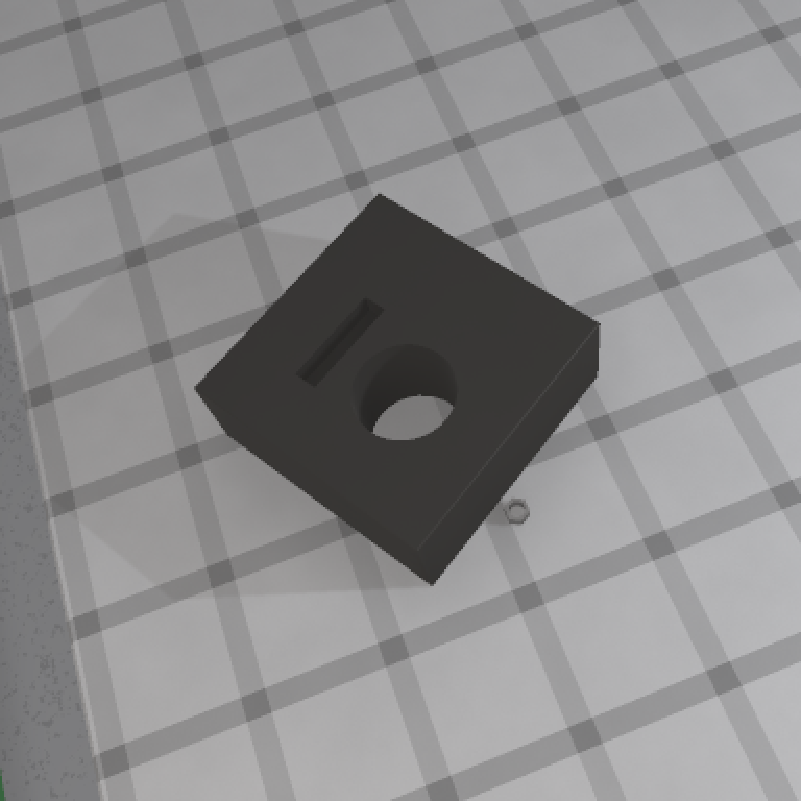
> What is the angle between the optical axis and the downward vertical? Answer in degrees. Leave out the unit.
28
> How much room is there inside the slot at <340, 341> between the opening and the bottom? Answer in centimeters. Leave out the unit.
1.0
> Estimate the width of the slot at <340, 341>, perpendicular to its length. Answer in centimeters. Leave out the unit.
1.1
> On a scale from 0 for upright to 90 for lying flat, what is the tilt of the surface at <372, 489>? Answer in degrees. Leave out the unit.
90
